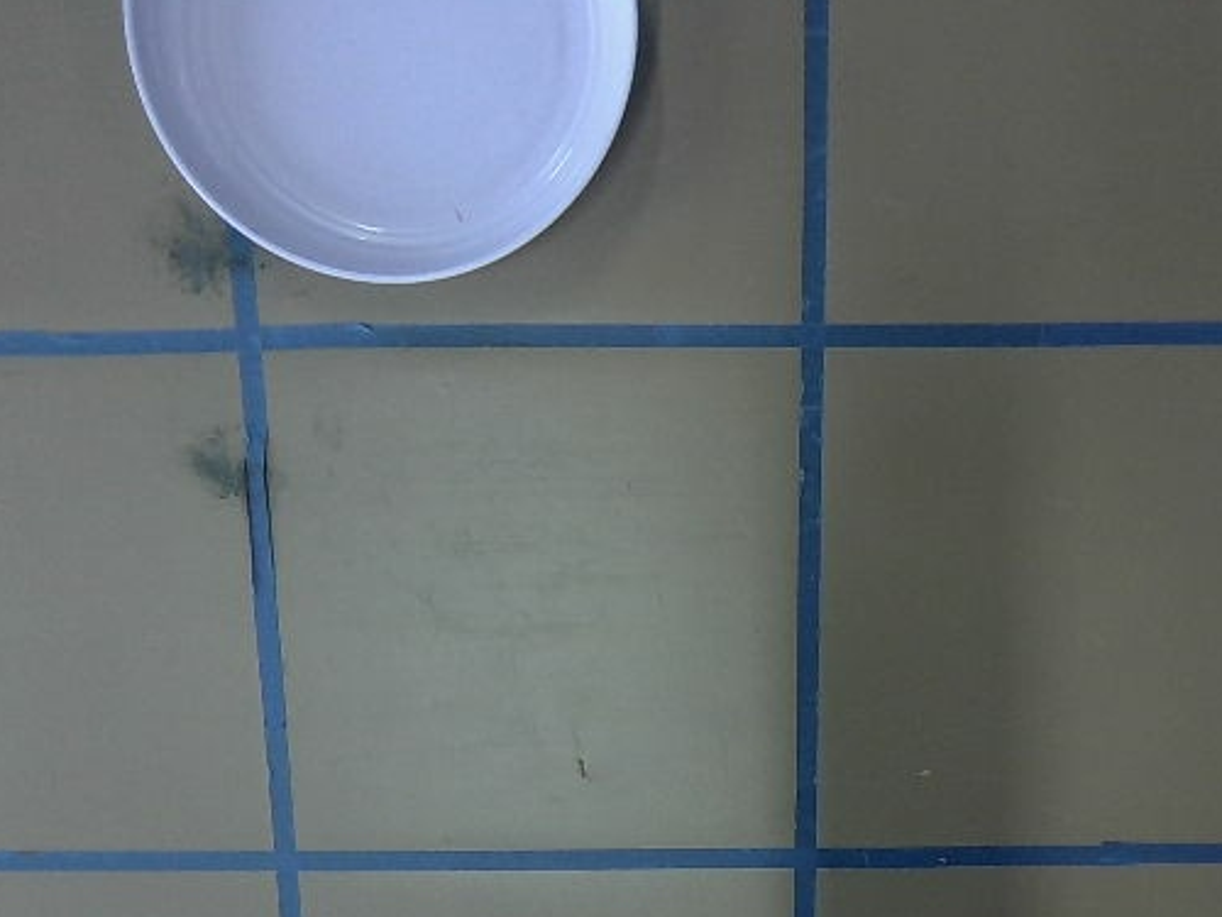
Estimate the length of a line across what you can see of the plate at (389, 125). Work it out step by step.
Actual size ≈ 18.1 cm
Edges: (155, 125), (617, 125)
Size in the image = 617 − 155 = 462 px
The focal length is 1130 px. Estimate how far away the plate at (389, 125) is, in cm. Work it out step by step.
Depth = focal length × actual size ÷ size in the image = 1130 × 18.1 ÷ 462 = 44.3 cm
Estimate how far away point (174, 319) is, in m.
0.483
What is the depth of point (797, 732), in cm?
51.9
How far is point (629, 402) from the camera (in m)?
0.491
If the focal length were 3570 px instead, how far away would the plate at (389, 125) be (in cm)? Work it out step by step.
Depth = focal length × actual size ÷ size in the image = 3570 × 18.1 ÷ 462 = 139.9 cm
